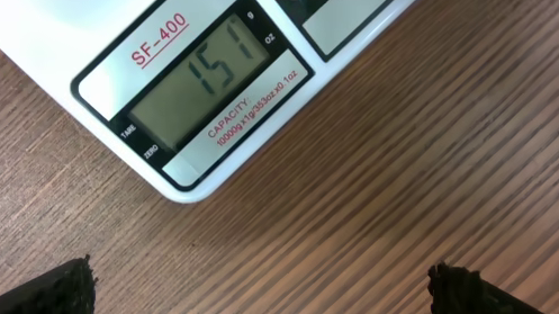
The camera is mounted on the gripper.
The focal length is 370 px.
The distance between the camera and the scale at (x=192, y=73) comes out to 5.0 in.
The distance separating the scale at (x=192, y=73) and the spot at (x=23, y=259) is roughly 4.2 in.
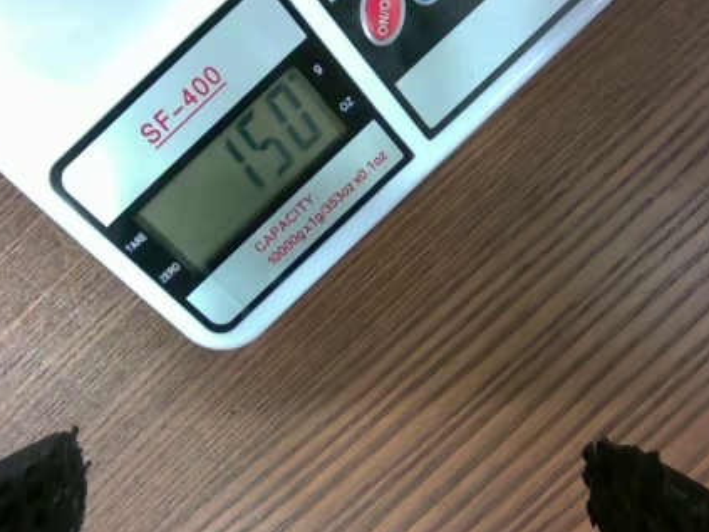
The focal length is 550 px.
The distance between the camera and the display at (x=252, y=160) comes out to 5.1 in.
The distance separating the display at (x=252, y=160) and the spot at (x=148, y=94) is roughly 1.1 in.
